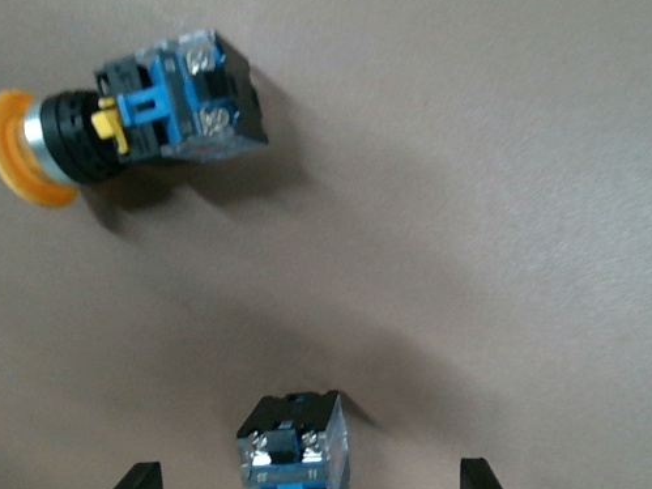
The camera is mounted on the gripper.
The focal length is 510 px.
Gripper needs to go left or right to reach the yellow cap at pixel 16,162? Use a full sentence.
Aligning the TCP with the yellow cap at pixel 16,162 requires a shift to the left.
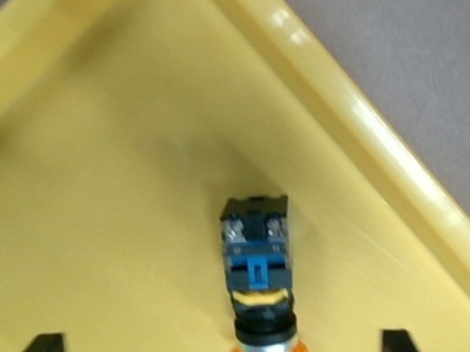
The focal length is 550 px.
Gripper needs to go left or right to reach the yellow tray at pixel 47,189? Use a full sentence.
Aligning the TCP with the yellow tray requires a shift to the left.
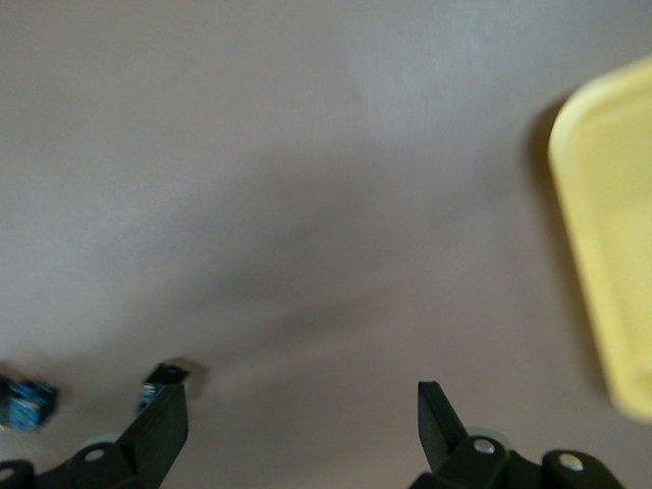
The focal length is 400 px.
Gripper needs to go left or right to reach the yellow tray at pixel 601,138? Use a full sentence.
Aligning the TCP with the yellow tray requires a shift to the right.
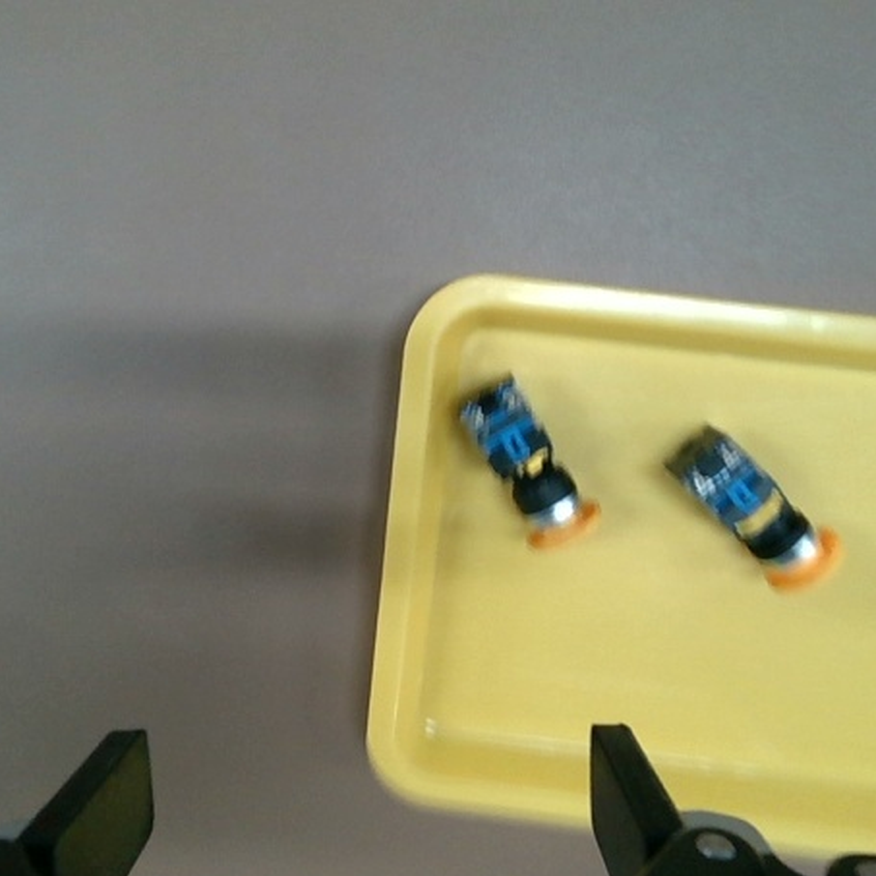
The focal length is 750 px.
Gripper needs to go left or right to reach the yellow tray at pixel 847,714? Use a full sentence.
Aligning the TCP with the yellow tray requires a shift to the right.
